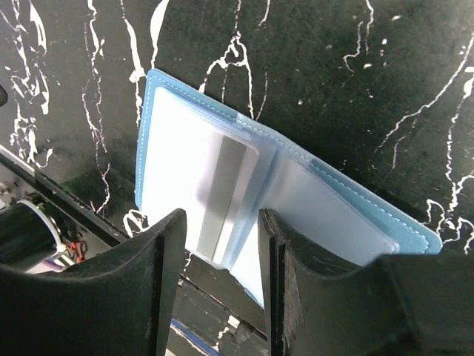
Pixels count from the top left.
whats the distance to the card holder located at (209, 162) from the gripper fingers
Report lengths in meters.

0.027 meters.

